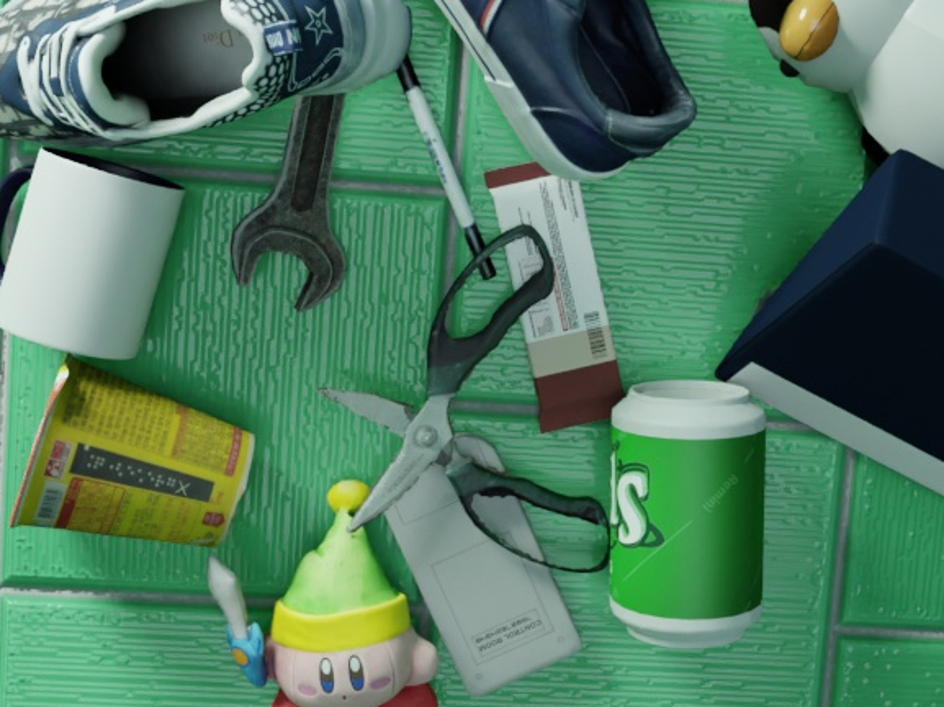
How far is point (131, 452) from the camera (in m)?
0.78
